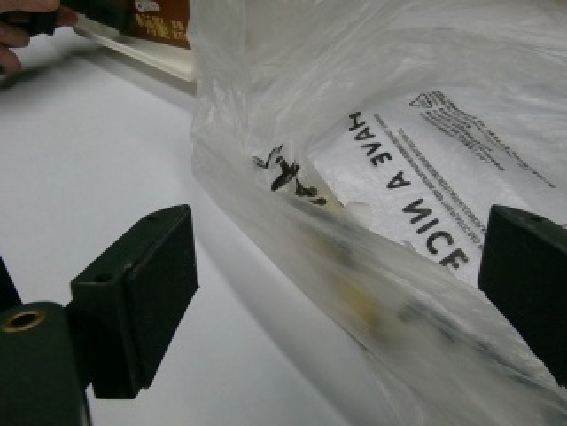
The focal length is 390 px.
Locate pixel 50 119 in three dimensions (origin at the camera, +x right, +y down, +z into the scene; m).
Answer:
(-0.198, -0.079, 0.338)

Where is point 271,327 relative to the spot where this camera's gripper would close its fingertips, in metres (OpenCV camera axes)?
(-0.020, 0.046, 0.064)

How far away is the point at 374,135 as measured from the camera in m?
0.261

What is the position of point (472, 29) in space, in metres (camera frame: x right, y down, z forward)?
(0.130, -0.127, 0.258)

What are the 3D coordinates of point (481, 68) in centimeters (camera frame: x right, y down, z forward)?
(14.5, -10.6, 27.3)

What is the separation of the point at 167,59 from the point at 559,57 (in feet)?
1.109

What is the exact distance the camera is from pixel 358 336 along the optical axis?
0.539ft

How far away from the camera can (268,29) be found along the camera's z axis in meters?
0.272

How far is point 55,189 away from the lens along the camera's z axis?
26.9cm

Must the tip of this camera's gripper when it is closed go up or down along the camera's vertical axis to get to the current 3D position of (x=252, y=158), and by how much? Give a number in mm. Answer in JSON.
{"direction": "up", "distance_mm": 38}

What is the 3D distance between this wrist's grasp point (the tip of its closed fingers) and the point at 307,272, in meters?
0.078

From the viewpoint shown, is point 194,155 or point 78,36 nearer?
point 194,155

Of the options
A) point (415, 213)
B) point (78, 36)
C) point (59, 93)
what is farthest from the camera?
point (78, 36)

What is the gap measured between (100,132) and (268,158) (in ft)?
0.560

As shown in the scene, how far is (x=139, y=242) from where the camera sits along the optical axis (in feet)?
0.269

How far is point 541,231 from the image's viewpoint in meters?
0.079

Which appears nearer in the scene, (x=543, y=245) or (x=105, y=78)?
(x=543, y=245)

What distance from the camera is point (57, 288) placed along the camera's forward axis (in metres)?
0.208

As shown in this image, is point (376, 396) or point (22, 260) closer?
point (376, 396)

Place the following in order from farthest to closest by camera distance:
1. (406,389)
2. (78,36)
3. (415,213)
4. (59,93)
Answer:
(78,36)
(59,93)
(415,213)
(406,389)

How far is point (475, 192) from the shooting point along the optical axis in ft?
0.689

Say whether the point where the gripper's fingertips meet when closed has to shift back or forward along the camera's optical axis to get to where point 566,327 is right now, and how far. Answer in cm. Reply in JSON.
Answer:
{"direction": "back", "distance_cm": 4.1}

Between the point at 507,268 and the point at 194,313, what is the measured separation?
14.2 centimetres

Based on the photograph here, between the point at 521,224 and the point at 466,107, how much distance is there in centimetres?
21.3

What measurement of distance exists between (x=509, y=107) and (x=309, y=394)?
235 mm

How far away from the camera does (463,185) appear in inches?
8.47

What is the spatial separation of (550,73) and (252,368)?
0.272 m
